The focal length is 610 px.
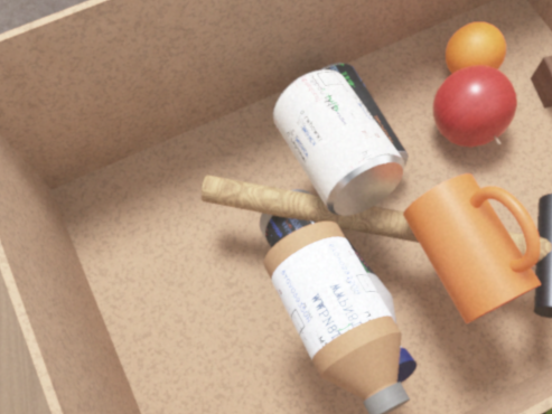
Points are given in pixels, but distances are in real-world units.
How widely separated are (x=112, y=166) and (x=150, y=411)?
26.0cm

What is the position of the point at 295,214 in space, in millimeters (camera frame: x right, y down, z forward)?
(17, 7, 542)

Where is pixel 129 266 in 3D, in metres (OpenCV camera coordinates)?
(-0.148, 0.061, 0.613)

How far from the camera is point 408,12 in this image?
66.7 cm

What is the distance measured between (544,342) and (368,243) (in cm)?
19.5

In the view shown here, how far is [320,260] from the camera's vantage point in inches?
16.86

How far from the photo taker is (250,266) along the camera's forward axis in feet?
1.999

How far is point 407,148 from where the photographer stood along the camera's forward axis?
0.656m

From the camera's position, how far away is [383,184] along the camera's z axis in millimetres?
505

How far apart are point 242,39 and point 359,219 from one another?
0.204 meters

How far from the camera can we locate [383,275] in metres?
0.602

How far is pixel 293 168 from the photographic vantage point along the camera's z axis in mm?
650

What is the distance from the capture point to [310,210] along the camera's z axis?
53.8cm

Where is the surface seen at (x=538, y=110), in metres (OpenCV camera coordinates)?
(0.291, -0.108, 0.670)

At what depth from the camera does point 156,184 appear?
647 millimetres
